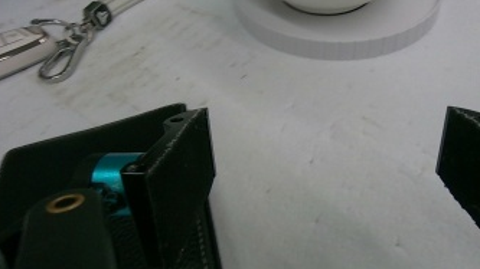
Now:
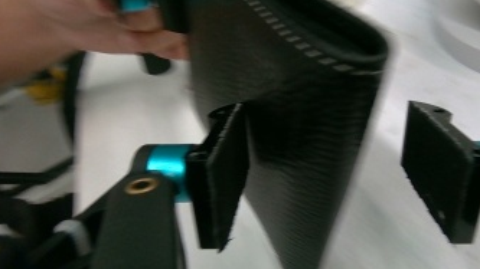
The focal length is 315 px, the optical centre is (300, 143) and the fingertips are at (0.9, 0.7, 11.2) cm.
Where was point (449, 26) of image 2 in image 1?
[244, 8]
